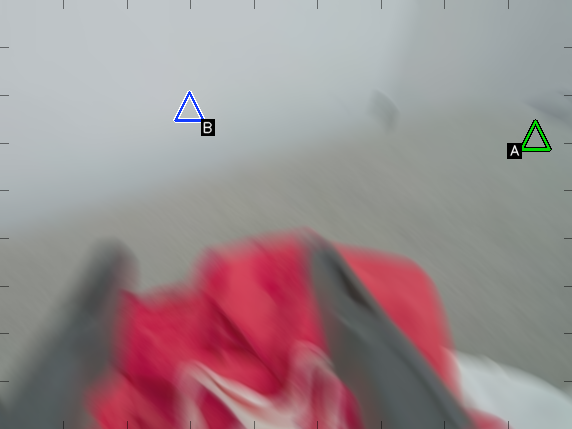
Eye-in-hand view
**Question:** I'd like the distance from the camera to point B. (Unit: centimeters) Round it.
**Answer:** approx. 52 cm

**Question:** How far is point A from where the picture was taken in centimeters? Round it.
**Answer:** approx. 52 cm

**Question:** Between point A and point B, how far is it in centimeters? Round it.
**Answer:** approx. 40 cm

